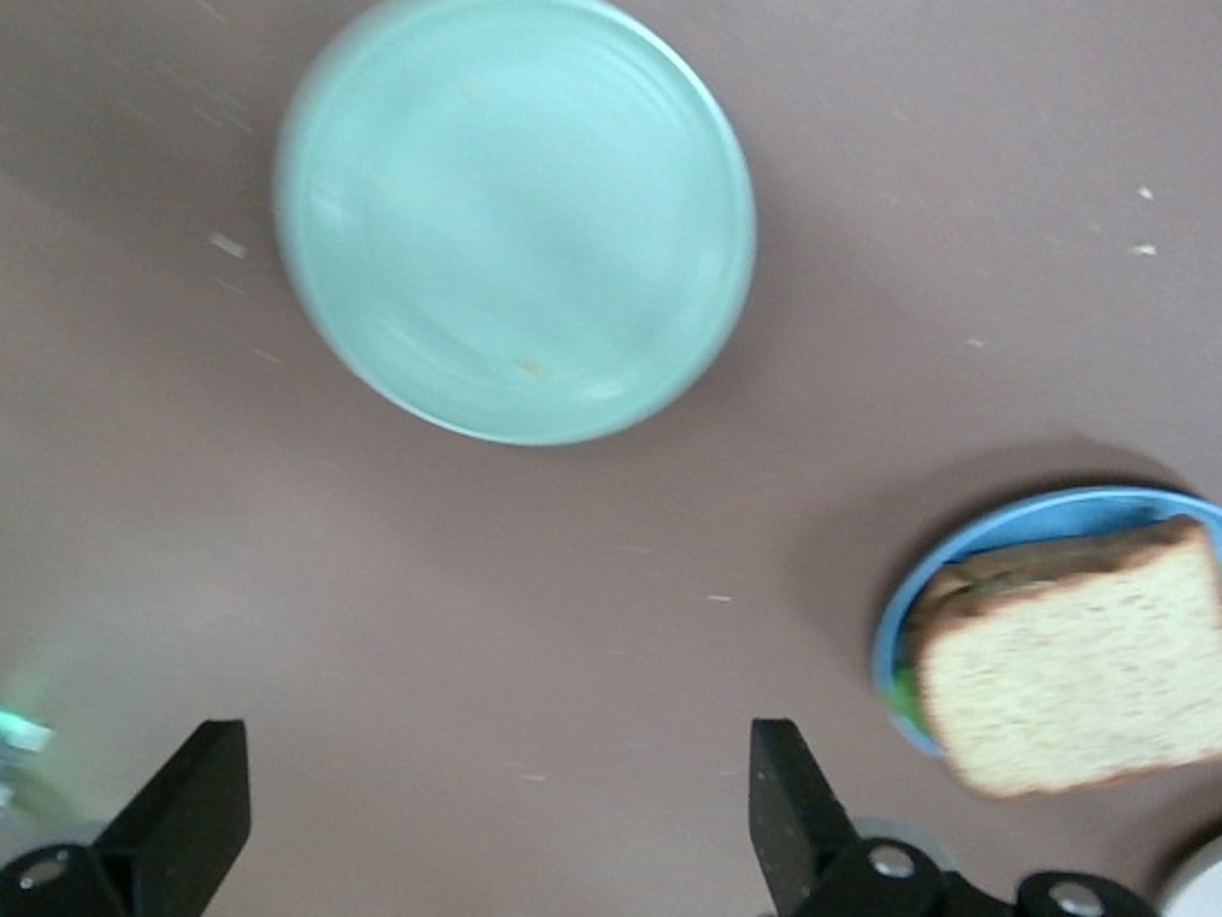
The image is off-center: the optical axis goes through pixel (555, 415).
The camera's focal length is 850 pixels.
### Write the position of the bread relative to the camera as x, y, z, in cm, using the axes x right, y down, z forward.
[26.7, 12.4, 42.7]

